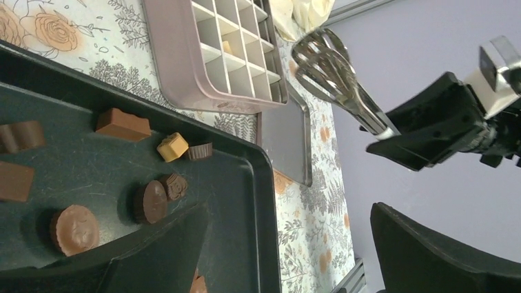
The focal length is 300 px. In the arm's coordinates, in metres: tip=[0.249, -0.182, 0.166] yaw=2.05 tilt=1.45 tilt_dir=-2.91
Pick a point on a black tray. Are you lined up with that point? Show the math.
Black tray: pixel (92, 167)
Where the gripper would land if lowered vertically: (97, 234)
Offset right in the image ≈ -0.018 m
Offset up in the image ≈ 0.046 m
Image right, in the arm's axes = (cos(yaw), sin(yaw)) = (cos(2.05), sin(2.05)) = (-0.461, 0.887)
Image up, in the arm's axes = (-sin(yaw), cos(yaw)) = (-0.887, -0.461)
Move = offset right · image right + offset up · image up = -0.018 · (-0.461, 0.887) + 0.046 · (-0.887, -0.461) = (-0.033, -0.037) m
Goal = tip + move = (0.249, -0.182) + (-0.033, -0.037) = (0.216, -0.219) m
Length of the move = √((-0.033)² + (-0.037)²) = 0.050 m
Lined up (within 0.02 m)? 0.050 ≥ 0.02, so no
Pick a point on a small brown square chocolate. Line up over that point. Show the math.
Small brown square chocolate: pixel (17, 174)
Where the gripper would land if lowered vertically: (97, 234)
Offset right in the image ≈ -0.063 m
Offset up in the image ≈ 0.020 m
Image right, in the arm's axes = (cos(yaw), sin(yaw)) = (cos(2.05), sin(2.05)) = (-0.461, 0.887)
Image up, in the arm's axes = (-sin(yaw), cos(yaw)) = (-0.887, -0.461)
Move = offset right · image right + offset up · image up = -0.063 · (-0.461, 0.887) + 0.020 · (-0.887, -0.461) = (0.011, -0.065) m
Goal = tip + move = (0.249, -0.182) + (0.011, -0.065) = (0.260, -0.247) m
Length of the move = √(0.011² + (-0.065)²) = 0.066 m
Lined up to begin with (within 0.02 m)? 0.066 ≥ 0.02, so no
